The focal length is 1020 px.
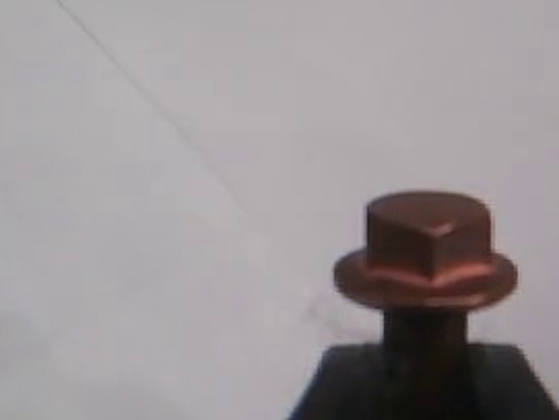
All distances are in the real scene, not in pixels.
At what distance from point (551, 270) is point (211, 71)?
28.1cm

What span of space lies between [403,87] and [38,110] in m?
0.24

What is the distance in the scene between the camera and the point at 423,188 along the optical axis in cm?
70.0

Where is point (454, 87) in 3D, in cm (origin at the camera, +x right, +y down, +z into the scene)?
(11.6, -8.1, 66.6)

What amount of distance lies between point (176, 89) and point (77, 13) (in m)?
0.10

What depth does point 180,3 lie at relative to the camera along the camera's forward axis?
73.6 cm

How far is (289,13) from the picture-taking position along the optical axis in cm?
70.1

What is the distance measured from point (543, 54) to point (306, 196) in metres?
0.21

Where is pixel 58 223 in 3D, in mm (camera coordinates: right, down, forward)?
(-133, 7, 651)

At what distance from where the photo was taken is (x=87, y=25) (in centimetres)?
78.2

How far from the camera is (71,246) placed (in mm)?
645

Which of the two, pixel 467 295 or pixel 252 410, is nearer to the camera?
pixel 467 295

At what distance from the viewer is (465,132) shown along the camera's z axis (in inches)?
26.51

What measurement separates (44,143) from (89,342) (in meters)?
0.15

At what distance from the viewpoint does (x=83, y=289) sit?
2.069 feet

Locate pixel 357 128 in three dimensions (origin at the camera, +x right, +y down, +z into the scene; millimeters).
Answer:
(54, -57, 708)

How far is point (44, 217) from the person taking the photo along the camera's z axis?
646mm

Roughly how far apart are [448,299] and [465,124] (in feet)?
1.93

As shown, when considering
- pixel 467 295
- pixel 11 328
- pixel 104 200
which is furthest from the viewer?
pixel 104 200

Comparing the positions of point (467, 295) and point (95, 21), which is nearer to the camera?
point (467, 295)

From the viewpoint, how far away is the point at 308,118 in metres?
0.72

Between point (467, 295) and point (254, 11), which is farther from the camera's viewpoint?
point (254, 11)

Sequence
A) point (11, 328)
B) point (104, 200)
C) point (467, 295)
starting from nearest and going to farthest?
1. point (467, 295)
2. point (11, 328)
3. point (104, 200)
